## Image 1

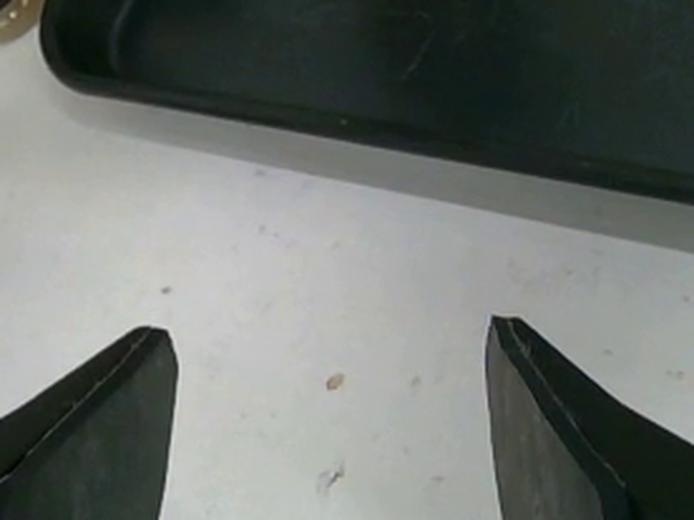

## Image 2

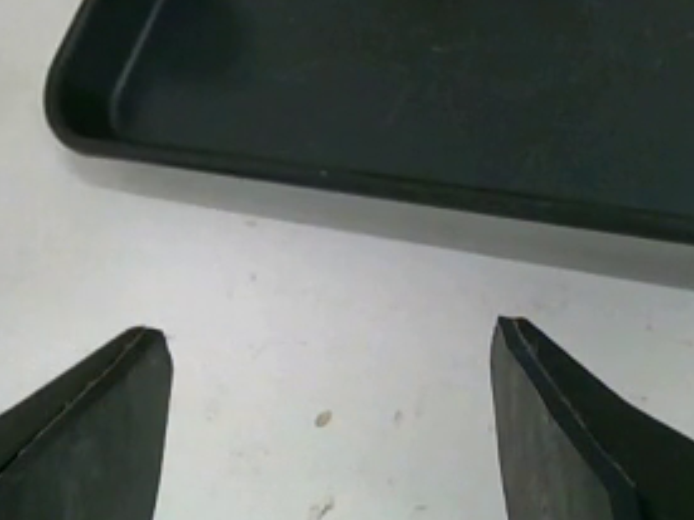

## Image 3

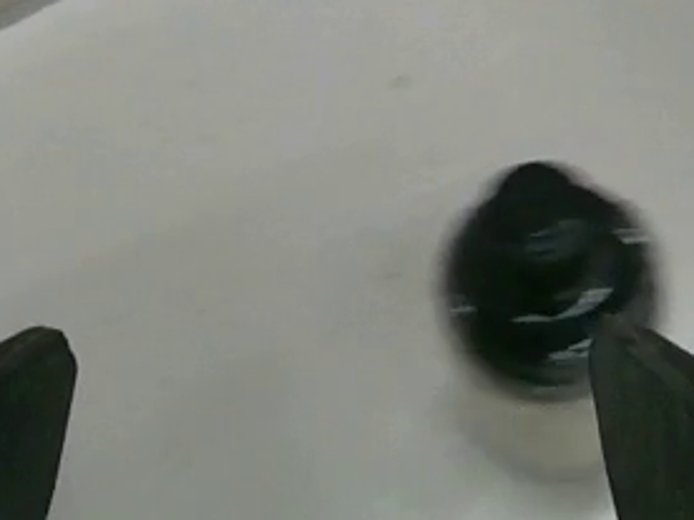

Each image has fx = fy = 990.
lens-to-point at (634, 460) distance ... 128 millimeters
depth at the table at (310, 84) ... 437 millimeters
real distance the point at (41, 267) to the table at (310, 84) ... 141 millimeters
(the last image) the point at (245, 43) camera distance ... 455 millimeters
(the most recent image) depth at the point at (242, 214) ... 416 millimeters
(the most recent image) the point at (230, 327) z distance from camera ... 396 millimeters
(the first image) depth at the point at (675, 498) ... 81 millimeters
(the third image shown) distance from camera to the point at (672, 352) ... 124 millimeters
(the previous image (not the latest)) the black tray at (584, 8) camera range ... 318 millimeters
